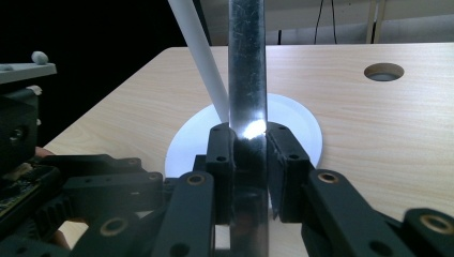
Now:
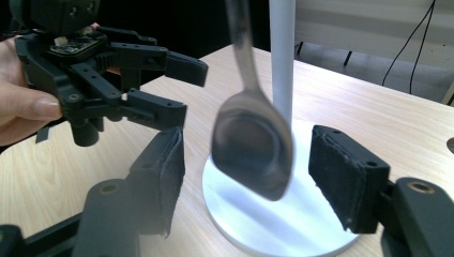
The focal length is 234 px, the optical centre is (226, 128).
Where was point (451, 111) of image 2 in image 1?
[361, 48]
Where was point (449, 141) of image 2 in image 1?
[365, 71]
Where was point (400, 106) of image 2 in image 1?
[322, 56]
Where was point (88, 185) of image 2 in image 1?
hidden
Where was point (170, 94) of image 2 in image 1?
[115, 113]
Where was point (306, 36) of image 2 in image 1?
hidden
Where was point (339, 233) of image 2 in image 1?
hidden
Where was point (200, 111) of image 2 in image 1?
[149, 118]
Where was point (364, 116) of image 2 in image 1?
[296, 73]
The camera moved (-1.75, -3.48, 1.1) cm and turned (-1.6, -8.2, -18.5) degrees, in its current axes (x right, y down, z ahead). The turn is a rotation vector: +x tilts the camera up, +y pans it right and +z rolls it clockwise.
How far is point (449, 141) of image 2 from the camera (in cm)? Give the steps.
Match in image 1: (365, 71)
Lens distortion: small
Without the rotation = (365, 71) rotated by (1.6, 8.2, 18.5) degrees = (429, 116)
Parallax in y = 116 - 141 = -25 px
Pixels from centre = 116 - 128 = -12 px
Depth = (focal length * move down - pixels from centre * move ahead) / parallax = (234 * (-3.48) - (-12) * 1.1) / (-25) = (-814.32 - (-13.2)) / (-25) = -801.12 / (-25) = 32.0 cm
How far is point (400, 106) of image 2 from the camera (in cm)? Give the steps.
Match in image 1: (322, 56)
Lens distortion: small
Without the rotation = (322, 56) rotated by (1.6, 8.2, 18.5) degrees = (386, 86)
Parallax in y = 86 - 106 = -20 px
Pixels from centre = 86 - 128 = -42 px
Depth = (focal length * move down - pixels from centre * move ahead) / parallax = (234 * (-3.48) - (-42) * 1.1) / (-20) = (-814.32 - (-46.2)) / (-20) = -768.12 / (-20) = 38.4 cm
